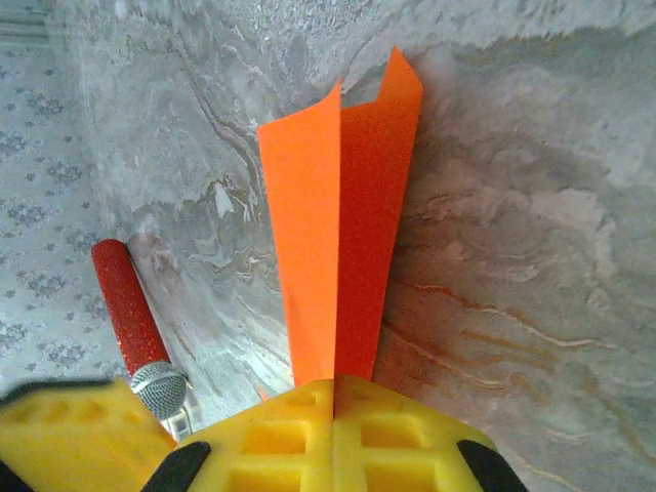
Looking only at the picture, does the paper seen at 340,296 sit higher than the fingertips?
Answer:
Yes.
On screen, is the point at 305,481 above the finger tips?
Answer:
No.
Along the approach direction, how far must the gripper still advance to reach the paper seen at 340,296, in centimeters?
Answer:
2.5 cm.
